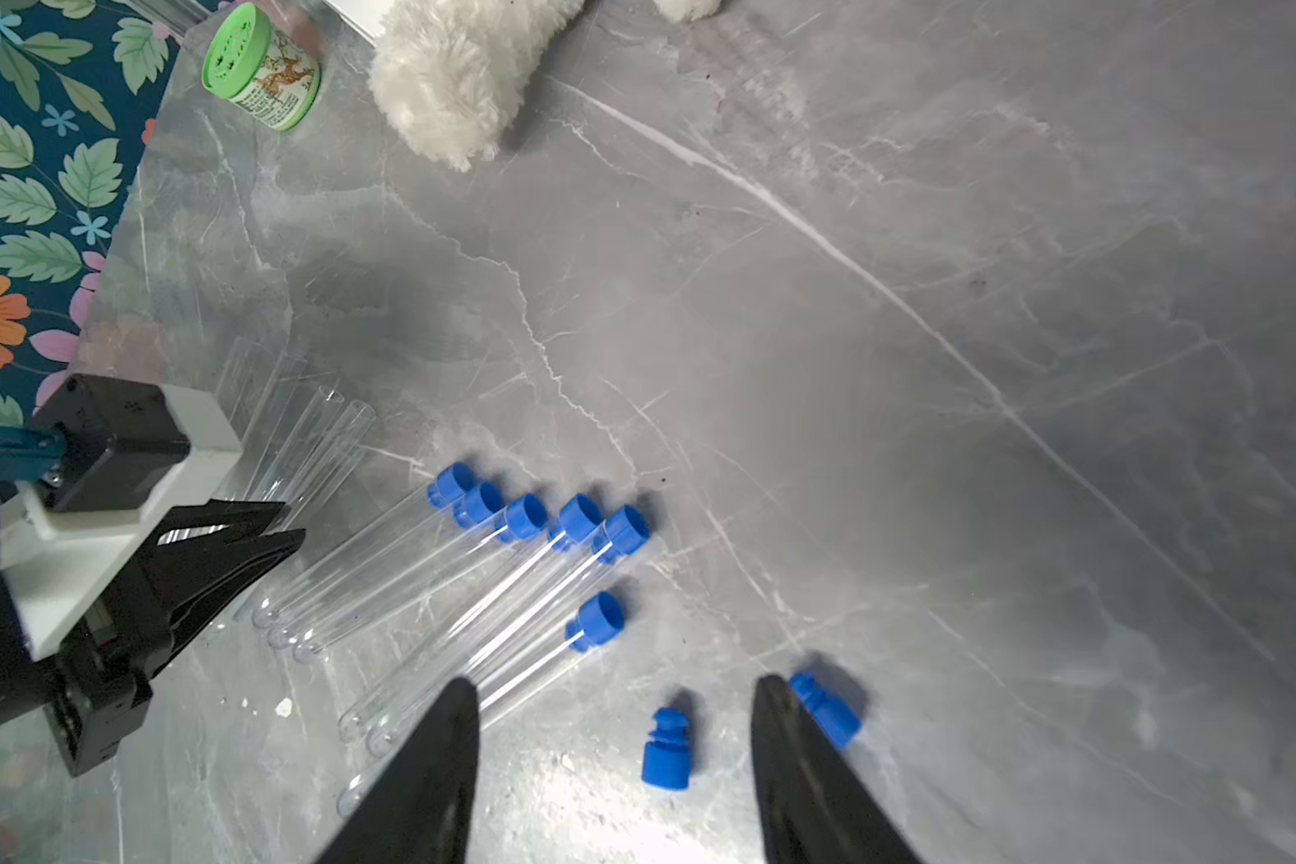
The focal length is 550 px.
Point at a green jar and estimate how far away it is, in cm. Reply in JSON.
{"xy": [262, 73], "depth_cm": 39.6}
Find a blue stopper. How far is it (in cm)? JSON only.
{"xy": [668, 752], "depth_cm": 17.8}
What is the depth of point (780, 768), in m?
0.077
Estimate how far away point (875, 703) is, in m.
0.164
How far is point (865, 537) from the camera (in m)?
0.176
